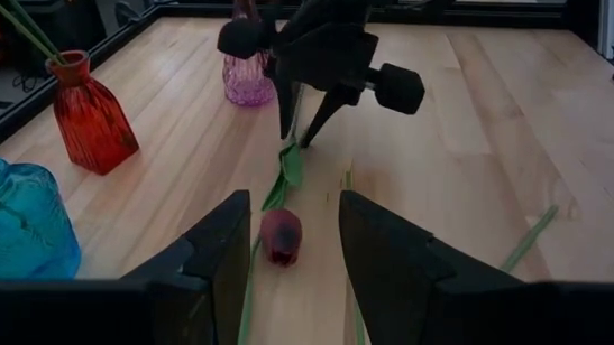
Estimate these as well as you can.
Would you be wrong to say the red vase near 100,141 is in neither the centre nor the right of the picture? Format: JSON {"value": "no"}
After a quarter turn counterclockwise, is the red vase near 100,141 above or below the dark red tulip near 280,232? Format: JSON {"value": "below"}
Going from the bottom of the image toward the top, which do you get to later: the dark red tulip near 280,232 or the red vase near 100,141? Format: JSON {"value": "the red vase"}
